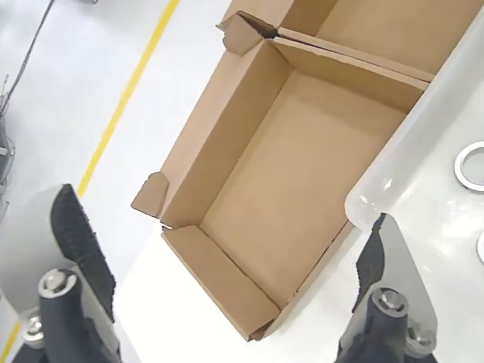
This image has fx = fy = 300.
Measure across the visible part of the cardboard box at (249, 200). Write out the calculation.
True size ≈ 32.3 cm
Opposite edges: (199, 282), (340, 54)
Apparent size = √((340 - 199)² + (282 - 54)²) = 268 px
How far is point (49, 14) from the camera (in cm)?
316.9
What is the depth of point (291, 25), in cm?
39.3
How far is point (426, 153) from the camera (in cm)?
31.0
